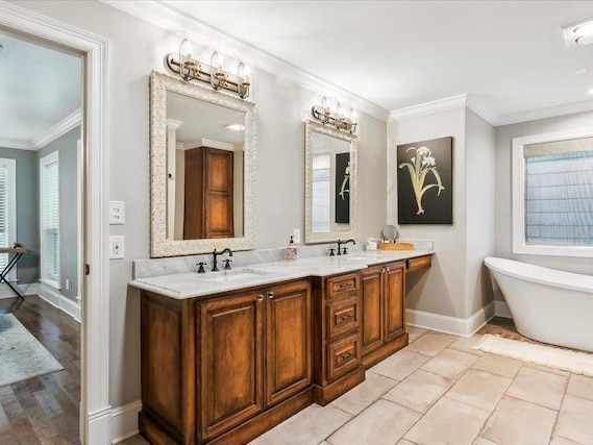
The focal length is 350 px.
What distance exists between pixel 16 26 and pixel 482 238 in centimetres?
444

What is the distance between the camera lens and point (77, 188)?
466 centimetres

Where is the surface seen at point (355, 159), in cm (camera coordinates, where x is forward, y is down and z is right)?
(382, -68, 65)

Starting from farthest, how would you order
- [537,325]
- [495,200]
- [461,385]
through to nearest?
1. [495,200]
2. [537,325]
3. [461,385]

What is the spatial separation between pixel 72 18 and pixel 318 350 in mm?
2409

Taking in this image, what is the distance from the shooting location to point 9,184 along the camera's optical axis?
5861 mm

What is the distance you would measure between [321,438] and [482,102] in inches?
147

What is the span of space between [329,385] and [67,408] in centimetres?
177

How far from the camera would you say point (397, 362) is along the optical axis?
121 inches

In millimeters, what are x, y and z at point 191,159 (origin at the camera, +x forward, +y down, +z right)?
(2359, -417, -701)

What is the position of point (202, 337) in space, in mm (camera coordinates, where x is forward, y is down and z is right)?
(1758, 570, -466)

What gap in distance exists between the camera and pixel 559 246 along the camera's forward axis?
13.5 feet

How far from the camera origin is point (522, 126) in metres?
4.36

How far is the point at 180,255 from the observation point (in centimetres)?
230

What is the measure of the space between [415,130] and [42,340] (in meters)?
4.67

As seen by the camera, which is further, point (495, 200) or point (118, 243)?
point (495, 200)

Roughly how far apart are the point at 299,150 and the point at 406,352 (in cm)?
213

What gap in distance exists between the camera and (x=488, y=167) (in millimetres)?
4355

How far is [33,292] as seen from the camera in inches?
236

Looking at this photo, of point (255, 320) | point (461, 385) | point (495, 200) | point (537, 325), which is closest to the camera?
point (255, 320)

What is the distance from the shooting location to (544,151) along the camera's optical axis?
166 inches

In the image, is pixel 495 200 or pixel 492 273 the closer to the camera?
pixel 492 273
